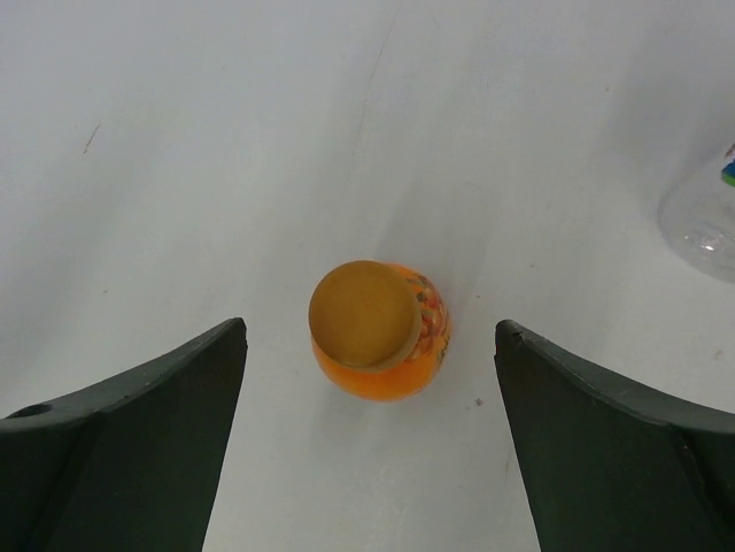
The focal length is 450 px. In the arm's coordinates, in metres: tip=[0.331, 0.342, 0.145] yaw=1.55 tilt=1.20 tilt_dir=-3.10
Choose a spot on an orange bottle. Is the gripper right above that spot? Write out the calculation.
Orange bottle: pixel (379, 316)
Going straight down, the gripper lands at: (371, 332)
Gap right in the picture ~ 0.003 m
Gap up in the picture ~ 0.005 m
Picture right, in the arm's axes = (cos(yaw), sin(yaw)) = (cos(1.55), sin(1.55)) = (0.021, 1.000)
Picture up, in the arm's axes = (-sin(yaw), cos(yaw)) = (-1.000, 0.021)
Move = gap right * picture right + gap up * picture up = 0.003 * (0.021, 1.000) + 0.005 * (-1.000, 0.021) = (-0.005, 0.003) m
Target = tip + move = (0.331, 0.342) + (-0.005, 0.003) = (0.326, 0.345) m
Distance to move = sqrt((-0.005)**2 + 0.003**2) = 0.006 m
Lined up (within 0.02 m)? 0.006 < 0.02, so yes
